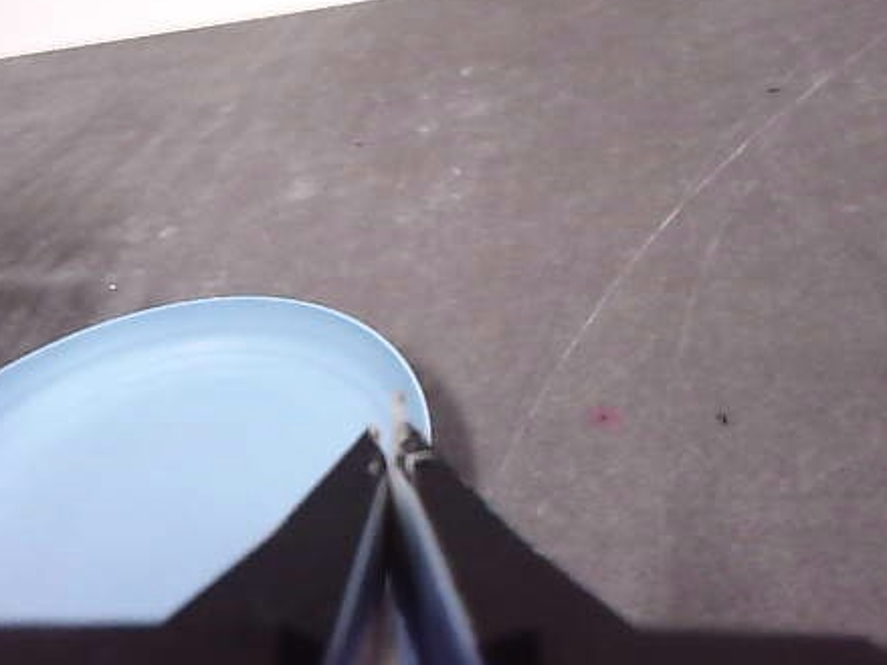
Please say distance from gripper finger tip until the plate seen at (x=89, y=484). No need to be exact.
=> 22 centimetres
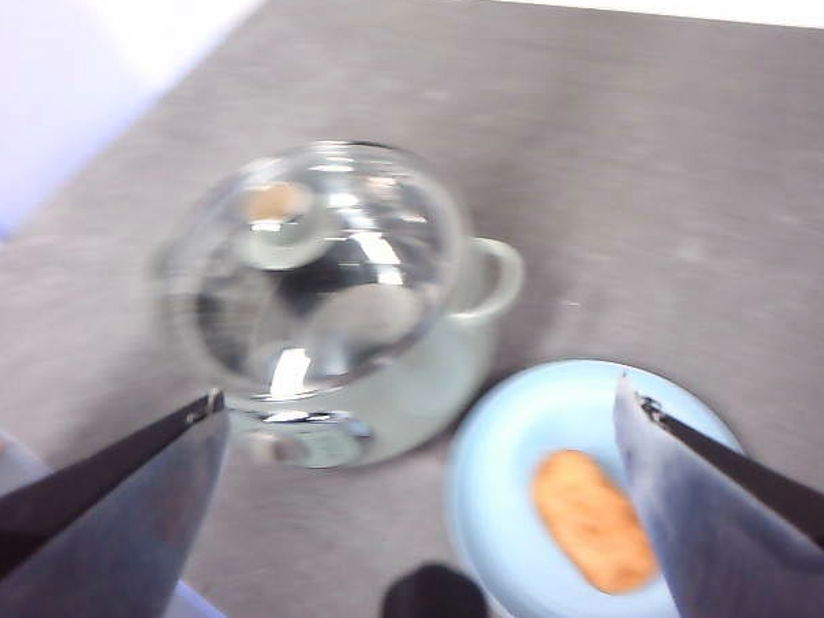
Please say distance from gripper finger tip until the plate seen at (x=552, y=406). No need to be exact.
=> 36 centimetres
